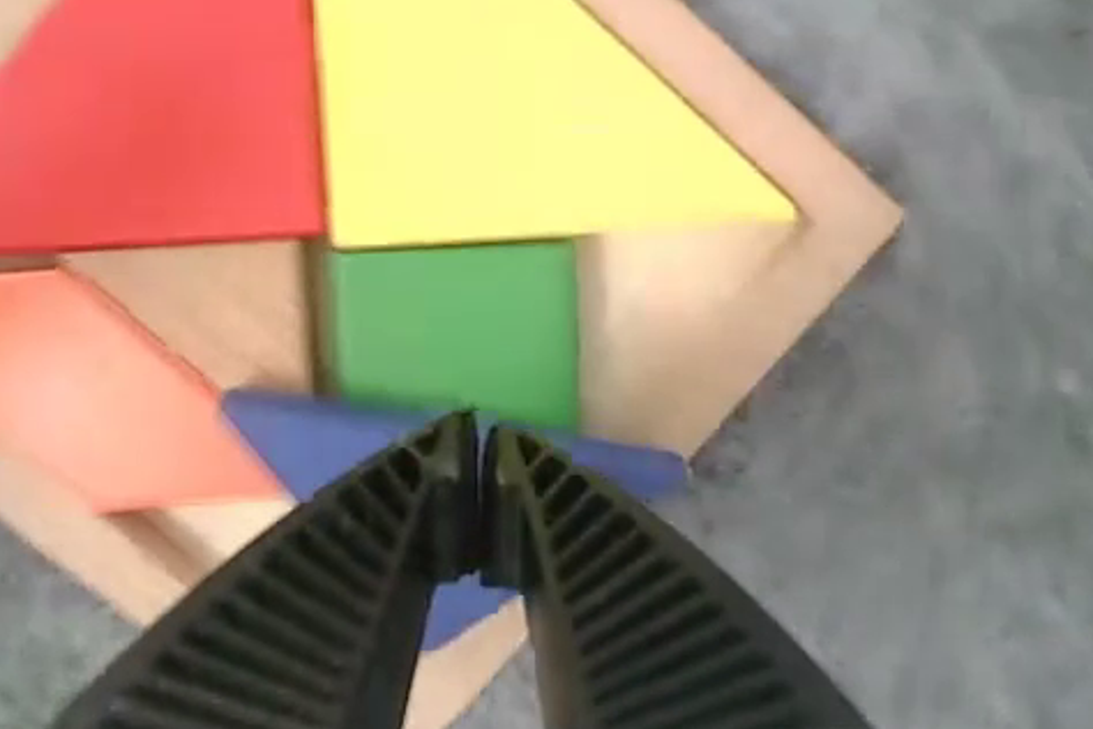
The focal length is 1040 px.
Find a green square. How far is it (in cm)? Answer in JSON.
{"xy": [448, 333], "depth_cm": 15.8}
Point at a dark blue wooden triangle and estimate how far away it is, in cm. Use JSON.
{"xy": [294, 423], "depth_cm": 15.1}
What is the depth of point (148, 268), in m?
0.155
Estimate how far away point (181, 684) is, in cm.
8.4
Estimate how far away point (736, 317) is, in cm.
15.7
